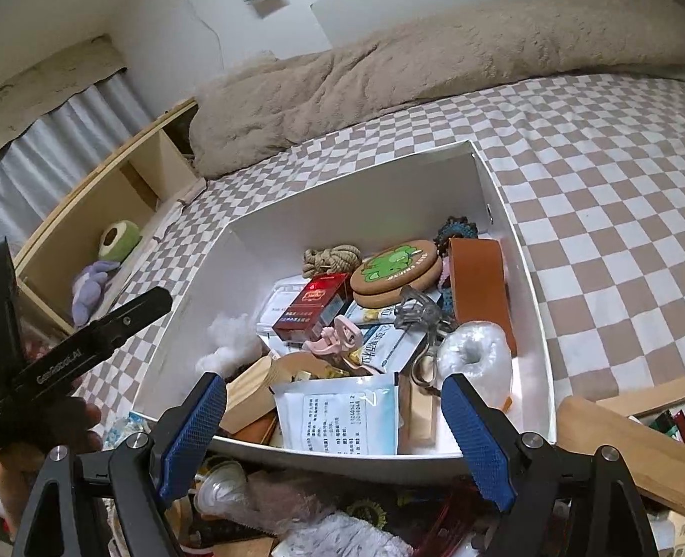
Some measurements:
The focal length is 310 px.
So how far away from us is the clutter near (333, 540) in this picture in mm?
132 mm.
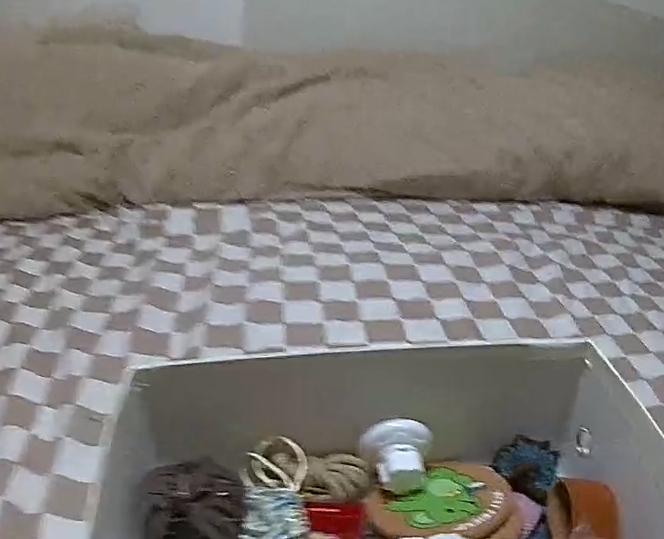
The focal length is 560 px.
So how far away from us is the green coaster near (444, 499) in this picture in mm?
331 mm.
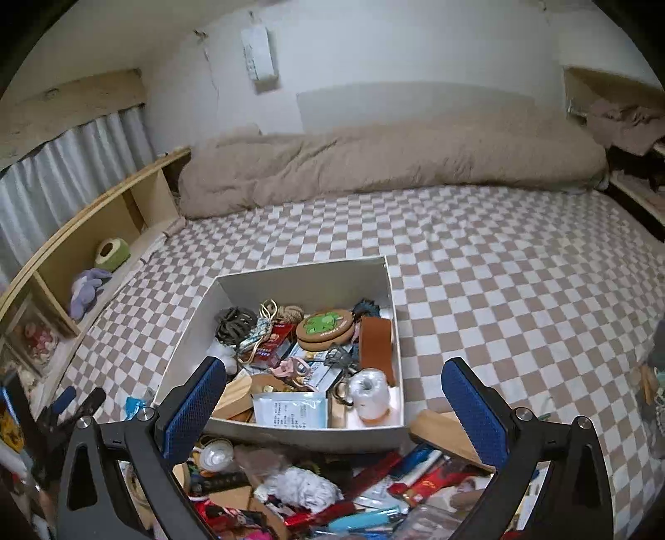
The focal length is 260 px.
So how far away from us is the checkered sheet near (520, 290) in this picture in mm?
412 mm.
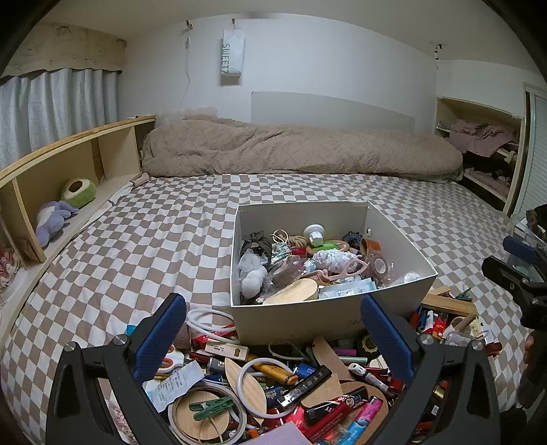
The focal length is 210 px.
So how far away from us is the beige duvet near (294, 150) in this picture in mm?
939 mm.
